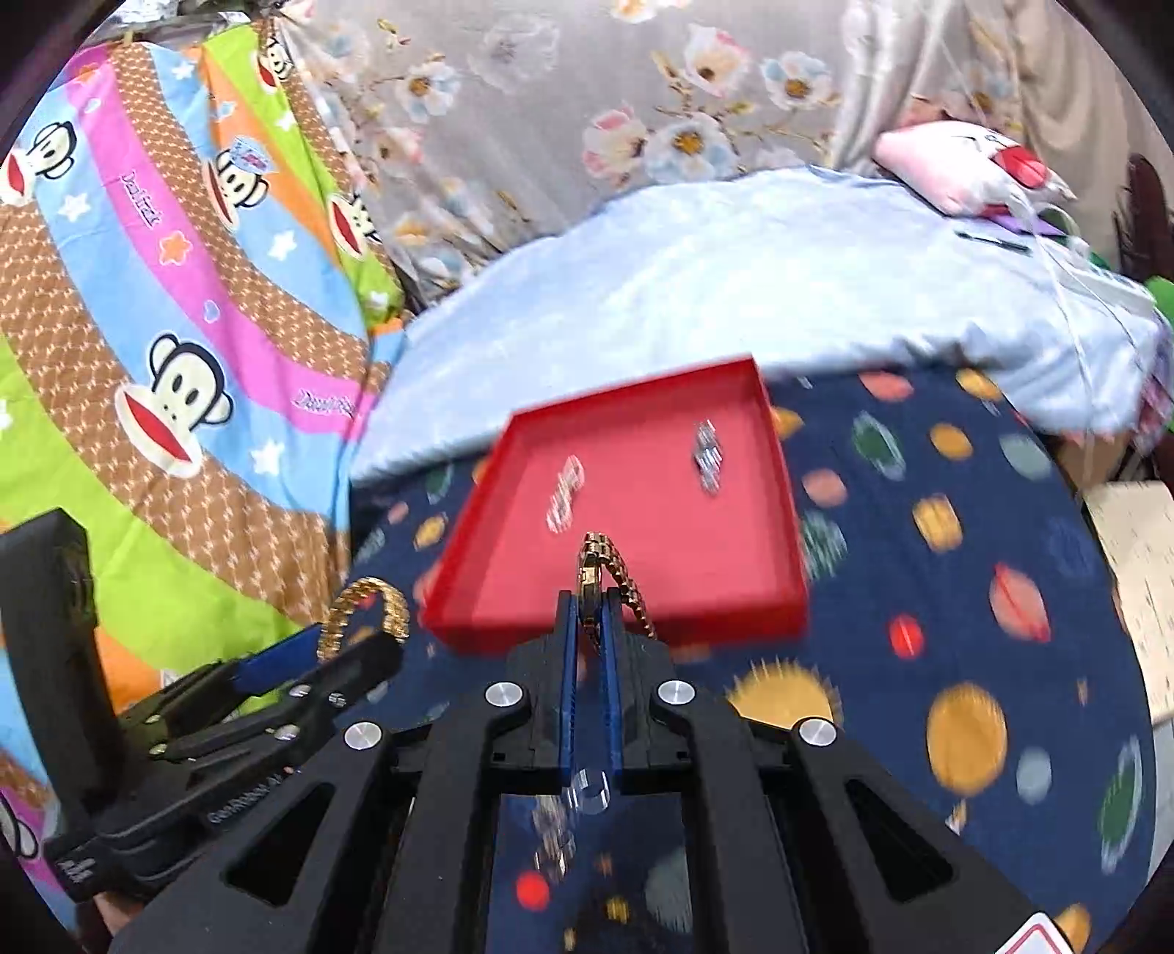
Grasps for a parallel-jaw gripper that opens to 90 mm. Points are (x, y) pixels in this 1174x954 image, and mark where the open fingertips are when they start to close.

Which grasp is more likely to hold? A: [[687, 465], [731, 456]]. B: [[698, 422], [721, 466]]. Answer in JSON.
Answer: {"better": "A", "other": "slips"}

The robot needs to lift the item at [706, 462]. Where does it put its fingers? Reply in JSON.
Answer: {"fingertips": [[683, 456], [733, 449]]}

